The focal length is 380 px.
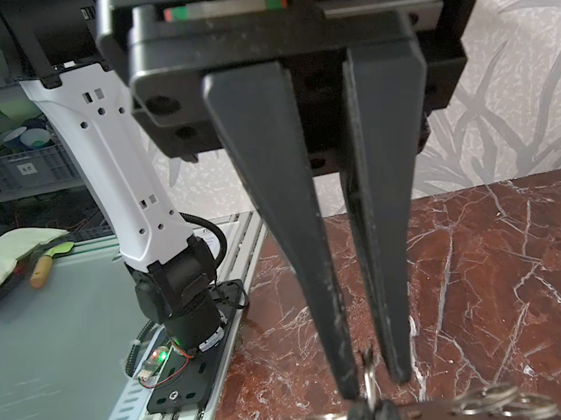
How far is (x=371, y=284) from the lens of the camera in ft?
0.32

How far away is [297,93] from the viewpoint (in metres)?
0.11

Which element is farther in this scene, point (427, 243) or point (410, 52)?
point (427, 243)

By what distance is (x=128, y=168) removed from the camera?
41.2cm

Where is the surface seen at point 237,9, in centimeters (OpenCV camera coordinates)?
(-1.0, -4.7, 10.0)

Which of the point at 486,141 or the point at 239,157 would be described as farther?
the point at 486,141

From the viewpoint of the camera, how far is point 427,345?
420 mm

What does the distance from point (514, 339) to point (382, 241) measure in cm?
39.8

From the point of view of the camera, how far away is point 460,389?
36.6cm

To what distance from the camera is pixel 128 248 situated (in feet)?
1.47

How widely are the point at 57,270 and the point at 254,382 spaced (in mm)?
550

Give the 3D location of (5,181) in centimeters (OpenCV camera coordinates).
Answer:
(-129.4, -13.8, 221.5)

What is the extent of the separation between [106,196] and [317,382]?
0.29m

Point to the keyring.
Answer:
[491, 401]

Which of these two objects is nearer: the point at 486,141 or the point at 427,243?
the point at 427,243

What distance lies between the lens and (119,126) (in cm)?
40.0

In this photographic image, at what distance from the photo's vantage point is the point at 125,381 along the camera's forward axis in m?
0.54

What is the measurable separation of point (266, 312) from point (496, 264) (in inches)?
13.04
